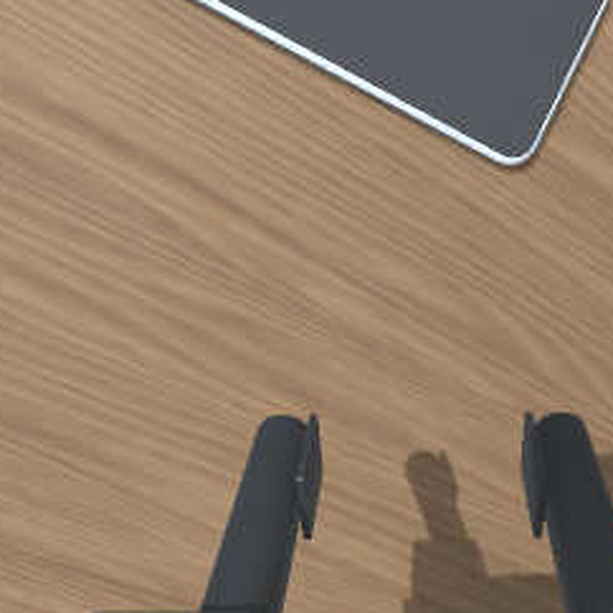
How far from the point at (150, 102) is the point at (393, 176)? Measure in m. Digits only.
0.080
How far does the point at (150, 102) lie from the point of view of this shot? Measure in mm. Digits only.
228
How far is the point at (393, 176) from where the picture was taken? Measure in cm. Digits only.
24.0
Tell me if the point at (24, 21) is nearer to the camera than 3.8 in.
No
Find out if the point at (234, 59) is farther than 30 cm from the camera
No
